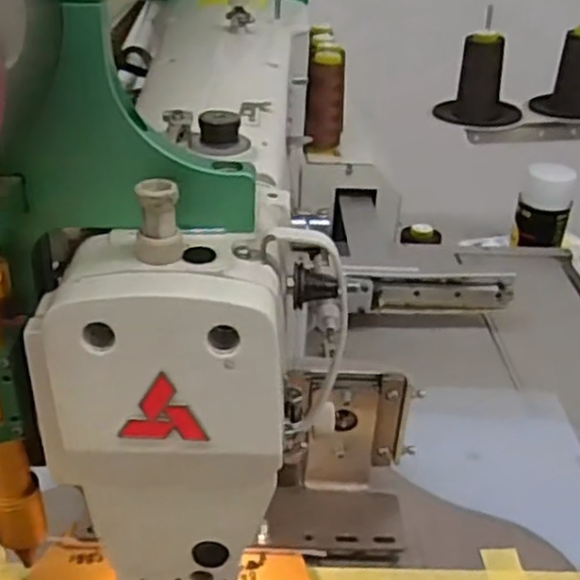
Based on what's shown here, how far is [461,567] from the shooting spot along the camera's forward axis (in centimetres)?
48.8

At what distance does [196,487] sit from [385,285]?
0.410m

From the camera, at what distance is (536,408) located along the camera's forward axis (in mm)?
623

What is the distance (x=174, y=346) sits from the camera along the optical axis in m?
0.288

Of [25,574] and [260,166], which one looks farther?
[25,574]

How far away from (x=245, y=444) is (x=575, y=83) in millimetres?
865

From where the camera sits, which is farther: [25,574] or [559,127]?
[559,127]

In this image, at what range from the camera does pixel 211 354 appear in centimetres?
29.1

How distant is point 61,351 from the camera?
288 mm

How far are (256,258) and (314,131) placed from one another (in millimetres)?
594

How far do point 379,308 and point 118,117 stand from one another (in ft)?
1.510

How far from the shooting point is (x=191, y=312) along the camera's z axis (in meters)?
0.283

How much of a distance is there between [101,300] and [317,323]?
11.99 inches

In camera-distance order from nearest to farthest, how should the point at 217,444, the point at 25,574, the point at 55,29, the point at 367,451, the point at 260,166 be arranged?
the point at 55,29, the point at 217,444, the point at 260,166, the point at 25,574, the point at 367,451

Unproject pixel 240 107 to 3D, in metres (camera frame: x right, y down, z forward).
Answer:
(-0.033, -0.121, 0.486)

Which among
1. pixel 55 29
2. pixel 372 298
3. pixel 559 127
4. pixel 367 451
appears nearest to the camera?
pixel 55 29

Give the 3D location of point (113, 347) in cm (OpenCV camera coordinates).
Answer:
(-7.1, 2.3, 28.9)

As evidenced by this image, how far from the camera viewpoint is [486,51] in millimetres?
953

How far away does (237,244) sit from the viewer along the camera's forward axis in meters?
0.317

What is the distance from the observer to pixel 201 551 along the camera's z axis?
35.6 centimetres

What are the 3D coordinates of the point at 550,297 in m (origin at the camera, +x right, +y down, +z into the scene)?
(0.286, 0.009, 0.818)

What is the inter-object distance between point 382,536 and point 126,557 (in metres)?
0.194

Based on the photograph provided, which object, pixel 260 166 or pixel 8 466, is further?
pixel 260 166
